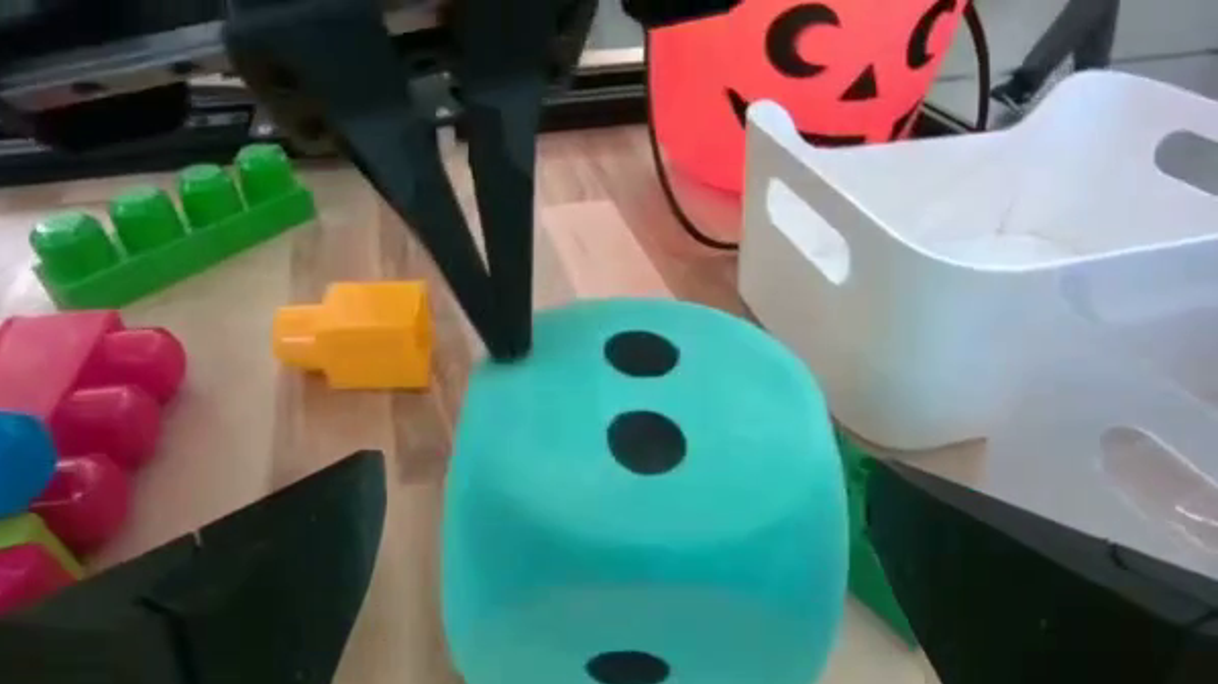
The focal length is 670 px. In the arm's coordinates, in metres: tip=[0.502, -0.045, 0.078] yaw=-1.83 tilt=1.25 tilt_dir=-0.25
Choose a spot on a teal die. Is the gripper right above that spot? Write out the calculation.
Teal die: pixel (644, 505)
Going straight down, the gripper lands at: (628, 524)
Gap right in the image ≈ 0.003 m
Gap up in the image ≈ 0.004 m
Image right, in the arm's axes = (cos(yaw), sin(yaw)) = (cos(-1.83), sin(-1.83)) = (-0.256, -0.967)
Image up, in the arm's axes = (-sin(yaw), cos(yaw)) = (0.967, -0.256)
Move = gap right · image right + gap up · image up = 0.003 · (-0.256, -0.967) + 0.004 · (0.967, -0.256) = (0.003, -0.004) m
Goal = tip + move = (0.502, -0.045) + (0.003, -0.004) = (0.505, -0.049) m
Distance to move = √(0.003² + (-0.004)²) = 0.005 m
Lined up (within 0.02 m)? 0.005 < 0.02, so yes
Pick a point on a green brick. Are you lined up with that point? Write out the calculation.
Green brick: pixel (102, 267)
Going straight down, the gripper lands at: (628, 524)
Gap right in the image ≈ -0.218 m
Gap up in the image ≈ 0.181 m
Image right, in the arm's axes = (cos(yaw), sin(yaw)) = (cos(-1.83), sin(-1.83)) = (-0.256, -0.967)
Image up, in the arm's axes = (-sin(yaw), cos(yaw)) = (0.967, -0.256)
Move = gap right · image right + gap up · image up = -0.218 · (-0.256, -0.967) + 0.181 · (0.967, -0.256) = (0.231, 0.164) m
Goal = tip + move = (0.502, -0.045) + (0.231, 0.164) = (0.733, 0.119) m
Distance to move = √(0.231² + 0.164²) = 0.283 m
Lined up (within 0.02 m)? 0.283 ≥ 0.02, so no
